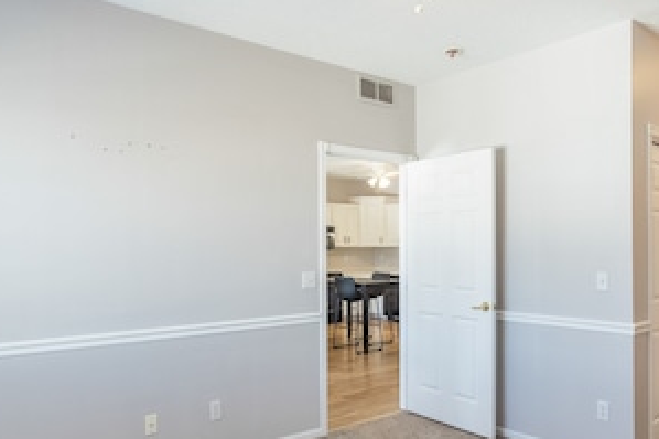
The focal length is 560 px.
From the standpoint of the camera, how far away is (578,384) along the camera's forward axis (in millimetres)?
3499

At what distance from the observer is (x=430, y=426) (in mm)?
4139

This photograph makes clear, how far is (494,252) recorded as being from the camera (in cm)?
393

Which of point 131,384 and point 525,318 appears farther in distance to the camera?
point 525,318

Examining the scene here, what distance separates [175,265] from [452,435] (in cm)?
229

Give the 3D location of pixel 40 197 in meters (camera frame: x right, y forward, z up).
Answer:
(-1.47, 2.98, 0.10)

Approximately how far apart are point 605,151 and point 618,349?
122cm

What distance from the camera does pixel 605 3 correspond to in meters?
3.14

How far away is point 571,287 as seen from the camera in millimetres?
3572

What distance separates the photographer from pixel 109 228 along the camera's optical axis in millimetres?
3179

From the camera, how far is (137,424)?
320cm

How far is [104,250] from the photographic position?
10.4 feet

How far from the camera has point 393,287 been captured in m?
7.68

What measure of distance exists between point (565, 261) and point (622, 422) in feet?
3.42

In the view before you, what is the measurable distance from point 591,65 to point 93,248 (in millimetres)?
3159

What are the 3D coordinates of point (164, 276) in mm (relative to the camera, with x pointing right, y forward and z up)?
(-966, 3360, -354)

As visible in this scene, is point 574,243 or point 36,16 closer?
point 36,16

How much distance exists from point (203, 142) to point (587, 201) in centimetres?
244

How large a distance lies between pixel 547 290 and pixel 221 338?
7.17 feet

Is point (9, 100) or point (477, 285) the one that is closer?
point (9, 100)

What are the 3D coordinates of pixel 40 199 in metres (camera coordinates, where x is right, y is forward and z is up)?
(-1.47, 2.97, 0.09)
